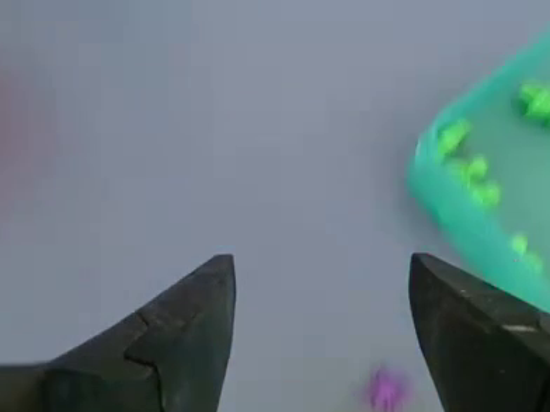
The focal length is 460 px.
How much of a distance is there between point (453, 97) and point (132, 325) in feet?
0.938

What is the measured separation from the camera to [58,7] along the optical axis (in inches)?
12.14

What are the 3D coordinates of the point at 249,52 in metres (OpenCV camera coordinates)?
(-0.017, -0.103, 0.304)

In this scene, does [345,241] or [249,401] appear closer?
[249,401]

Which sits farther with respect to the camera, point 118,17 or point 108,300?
point 118,17

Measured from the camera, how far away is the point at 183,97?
29.5 centimetres

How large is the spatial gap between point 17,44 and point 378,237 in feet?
0.877

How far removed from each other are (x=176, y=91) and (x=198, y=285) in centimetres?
23.2

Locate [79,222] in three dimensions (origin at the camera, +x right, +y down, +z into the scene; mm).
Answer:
(-118, 10, 276)

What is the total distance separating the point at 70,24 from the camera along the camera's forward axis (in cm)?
30.6

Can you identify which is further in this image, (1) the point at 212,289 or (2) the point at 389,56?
(2) the point at 389,56

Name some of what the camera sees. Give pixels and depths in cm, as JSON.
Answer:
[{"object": "purple trinket", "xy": [387, 388], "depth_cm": 25.8}]

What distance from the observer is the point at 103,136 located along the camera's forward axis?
0.946ft

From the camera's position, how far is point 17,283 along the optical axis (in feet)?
0.873

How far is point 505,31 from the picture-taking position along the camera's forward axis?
1.031ft

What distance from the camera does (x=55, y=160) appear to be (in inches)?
11.19

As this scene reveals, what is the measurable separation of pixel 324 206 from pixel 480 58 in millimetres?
152

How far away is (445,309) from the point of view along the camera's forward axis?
87mm
